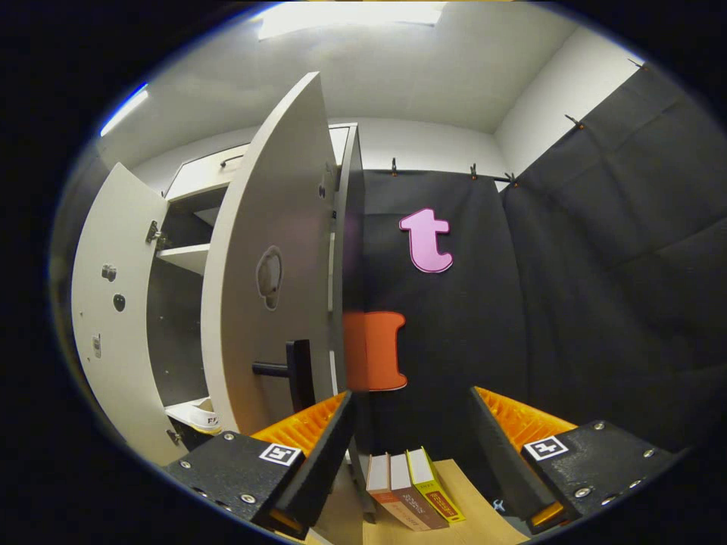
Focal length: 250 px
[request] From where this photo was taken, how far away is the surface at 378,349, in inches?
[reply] 29.7
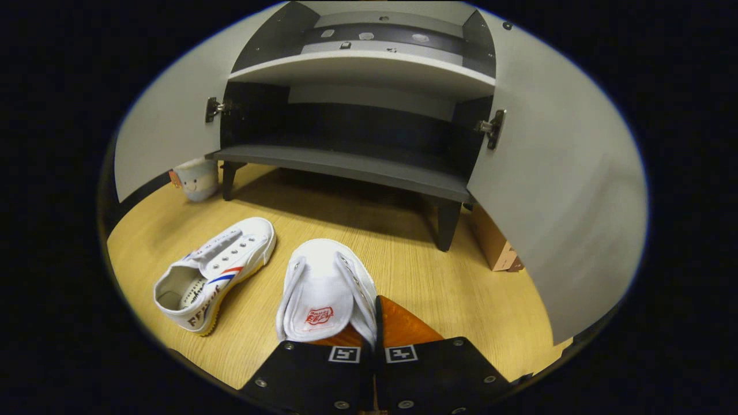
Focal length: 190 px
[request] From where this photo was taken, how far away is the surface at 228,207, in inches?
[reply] 11.5
